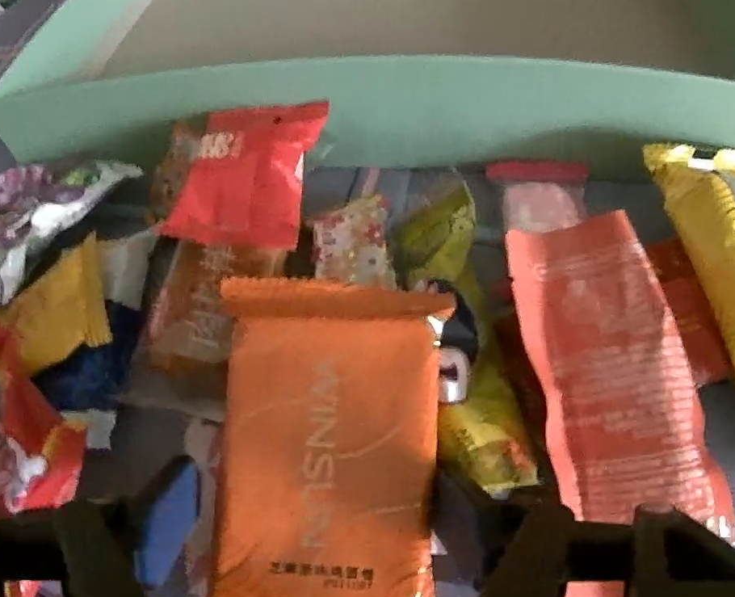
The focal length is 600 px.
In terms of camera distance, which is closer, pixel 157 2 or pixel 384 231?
pixel 384 231

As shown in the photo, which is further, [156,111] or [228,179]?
[156,111]

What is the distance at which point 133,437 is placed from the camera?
7.70 inches

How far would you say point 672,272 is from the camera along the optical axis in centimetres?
19.3

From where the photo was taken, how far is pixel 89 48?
32.3cm

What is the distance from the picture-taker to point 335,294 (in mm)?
147

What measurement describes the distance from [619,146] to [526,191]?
0.156 ft

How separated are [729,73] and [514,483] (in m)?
0.258

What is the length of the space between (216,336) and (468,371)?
0.079m

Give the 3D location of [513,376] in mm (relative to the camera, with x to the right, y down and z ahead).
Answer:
(45, 23, 178)

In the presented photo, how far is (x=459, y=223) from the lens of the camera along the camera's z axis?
20.1cm

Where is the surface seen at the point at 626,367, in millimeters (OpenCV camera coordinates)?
(73, 19, 156)

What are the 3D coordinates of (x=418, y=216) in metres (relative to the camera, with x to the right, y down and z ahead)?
(0.019, -0.030, 0.221)

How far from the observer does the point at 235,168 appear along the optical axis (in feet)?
0.652

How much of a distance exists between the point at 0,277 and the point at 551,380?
0.203 metres

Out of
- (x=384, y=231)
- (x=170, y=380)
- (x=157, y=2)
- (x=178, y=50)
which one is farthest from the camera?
(x=157, y=2)

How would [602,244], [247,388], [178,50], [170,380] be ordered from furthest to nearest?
1. [178,50]
2. [170,380]
3. [602,244]
4. [247,388]

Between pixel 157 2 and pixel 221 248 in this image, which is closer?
pixel 221 248

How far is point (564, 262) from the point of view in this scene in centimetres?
17.3

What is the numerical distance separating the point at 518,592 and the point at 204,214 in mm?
164

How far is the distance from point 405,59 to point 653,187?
11.9cm

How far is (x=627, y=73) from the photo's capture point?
19.7cm

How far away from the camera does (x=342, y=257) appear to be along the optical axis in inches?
8.68
